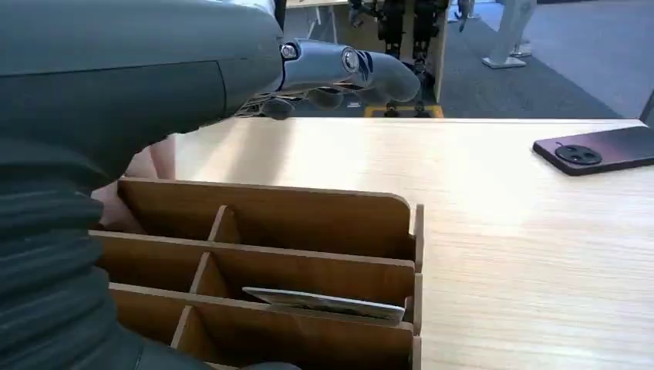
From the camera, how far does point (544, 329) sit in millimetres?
236

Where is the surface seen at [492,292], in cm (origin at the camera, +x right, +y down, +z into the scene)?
(13.3, 8.3, 26.6)

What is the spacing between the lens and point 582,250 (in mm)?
293

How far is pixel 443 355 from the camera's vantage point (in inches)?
8.91

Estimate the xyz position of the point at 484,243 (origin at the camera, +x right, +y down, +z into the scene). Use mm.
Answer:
(149, 52, 312)

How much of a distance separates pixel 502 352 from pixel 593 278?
0.11 meters

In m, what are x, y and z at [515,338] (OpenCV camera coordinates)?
(0.133, 0.105, 0.232)

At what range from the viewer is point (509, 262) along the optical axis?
28.9cm

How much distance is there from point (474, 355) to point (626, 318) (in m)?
0.12

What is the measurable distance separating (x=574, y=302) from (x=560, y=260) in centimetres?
4.3

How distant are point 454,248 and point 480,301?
5.9 cm

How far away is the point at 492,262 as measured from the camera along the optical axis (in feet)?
0.95

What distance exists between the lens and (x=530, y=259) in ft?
0.95

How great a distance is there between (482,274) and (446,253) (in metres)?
0.03

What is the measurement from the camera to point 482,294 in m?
0.27

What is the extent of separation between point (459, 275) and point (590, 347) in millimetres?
93

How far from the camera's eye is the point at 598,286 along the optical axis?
0.859 feet

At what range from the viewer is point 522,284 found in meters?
0.27

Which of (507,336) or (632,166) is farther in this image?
(632,166)

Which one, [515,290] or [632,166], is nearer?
[515,290]
